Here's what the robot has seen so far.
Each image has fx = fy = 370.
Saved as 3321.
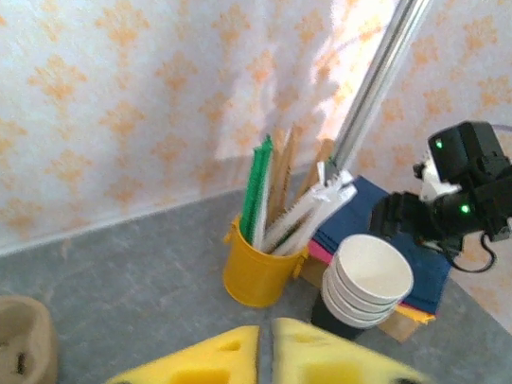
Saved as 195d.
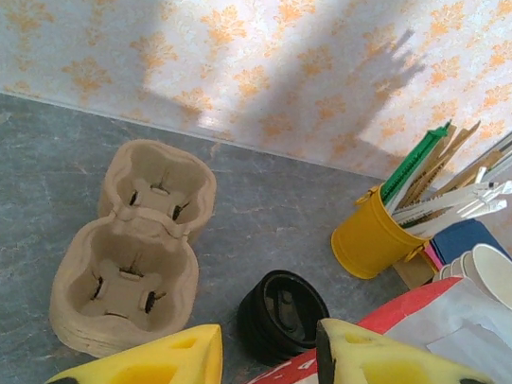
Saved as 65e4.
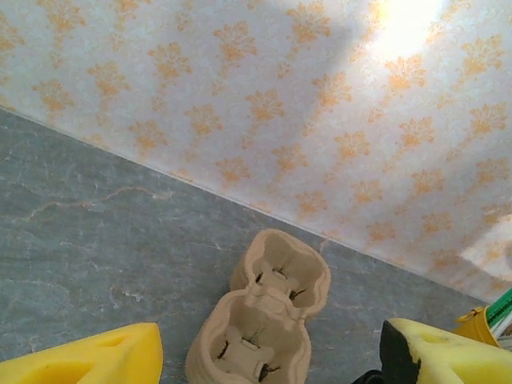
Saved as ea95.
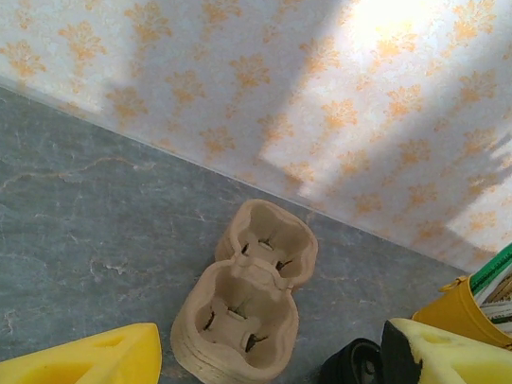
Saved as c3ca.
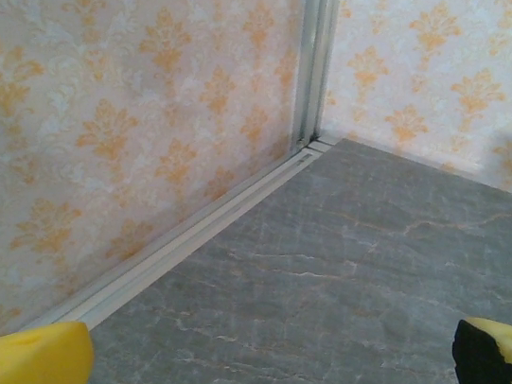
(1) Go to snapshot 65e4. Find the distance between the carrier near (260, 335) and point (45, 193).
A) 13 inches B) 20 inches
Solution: A)
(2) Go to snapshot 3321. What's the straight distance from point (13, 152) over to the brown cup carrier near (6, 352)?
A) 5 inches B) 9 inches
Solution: B)
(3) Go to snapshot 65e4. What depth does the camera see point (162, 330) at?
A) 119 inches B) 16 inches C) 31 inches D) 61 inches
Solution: B)
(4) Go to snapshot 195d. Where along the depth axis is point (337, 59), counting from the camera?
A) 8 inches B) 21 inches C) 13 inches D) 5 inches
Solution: B)
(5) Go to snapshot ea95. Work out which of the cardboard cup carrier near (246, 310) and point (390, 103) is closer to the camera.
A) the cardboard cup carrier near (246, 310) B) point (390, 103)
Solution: A)
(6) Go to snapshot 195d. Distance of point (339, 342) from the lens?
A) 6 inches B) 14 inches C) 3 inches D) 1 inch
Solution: C)
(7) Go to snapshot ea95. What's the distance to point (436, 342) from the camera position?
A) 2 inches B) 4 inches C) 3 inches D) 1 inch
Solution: C)
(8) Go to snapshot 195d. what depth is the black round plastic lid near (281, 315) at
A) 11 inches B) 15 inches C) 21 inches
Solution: B)
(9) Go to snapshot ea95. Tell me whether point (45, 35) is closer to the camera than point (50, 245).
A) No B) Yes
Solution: A)
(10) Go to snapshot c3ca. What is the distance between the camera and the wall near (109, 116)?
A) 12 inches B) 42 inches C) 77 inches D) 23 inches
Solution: A)
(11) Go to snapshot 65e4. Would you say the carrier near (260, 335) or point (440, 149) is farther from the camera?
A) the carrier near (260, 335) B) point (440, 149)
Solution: B)
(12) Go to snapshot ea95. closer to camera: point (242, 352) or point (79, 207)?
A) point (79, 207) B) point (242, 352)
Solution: B)
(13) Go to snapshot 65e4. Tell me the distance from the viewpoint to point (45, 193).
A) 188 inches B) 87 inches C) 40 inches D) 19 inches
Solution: D)
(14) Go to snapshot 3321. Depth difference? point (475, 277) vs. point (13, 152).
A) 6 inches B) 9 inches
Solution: B)
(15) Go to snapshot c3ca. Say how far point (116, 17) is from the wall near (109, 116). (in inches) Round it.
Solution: 3 inches
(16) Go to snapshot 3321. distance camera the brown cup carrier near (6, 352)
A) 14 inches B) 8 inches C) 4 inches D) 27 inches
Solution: A)
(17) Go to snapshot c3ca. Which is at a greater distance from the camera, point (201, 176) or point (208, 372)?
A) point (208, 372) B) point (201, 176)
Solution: B)
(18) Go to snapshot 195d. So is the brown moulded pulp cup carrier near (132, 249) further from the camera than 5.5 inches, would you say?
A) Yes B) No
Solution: A)
